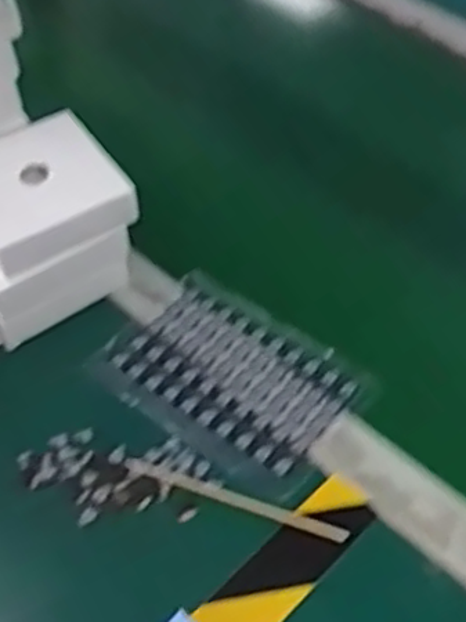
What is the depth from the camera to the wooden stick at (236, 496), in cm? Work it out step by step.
Opposite edges: (125, 461), (348, 538)
Physical size across the line of sight ≈ 14.5 cm
Apparent size = √((348 - 125)² + (538 - 461)²) = 236 px
Focal length ≈ 870 px
Depth = focal length × physical size / apparent size = 870 × 14.5 / 236 = 53.5 cm
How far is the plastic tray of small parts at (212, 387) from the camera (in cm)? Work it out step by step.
Opposite edges: (120, 331), (313, 477)
Physical size across the line of sight ≈ 16.6 cm
Apparent size = √((313 - 120)² + (477 - 331)²) = 242 px
Depth = focal length × physical size / apparent size = 870 × 16.6 / 242 = 59.7 cm
